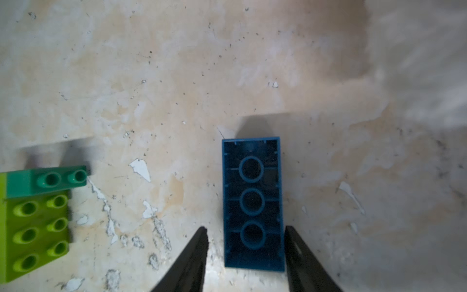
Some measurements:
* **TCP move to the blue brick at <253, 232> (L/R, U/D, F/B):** 0.7cm right; 0.3cm up; 0.1cm back
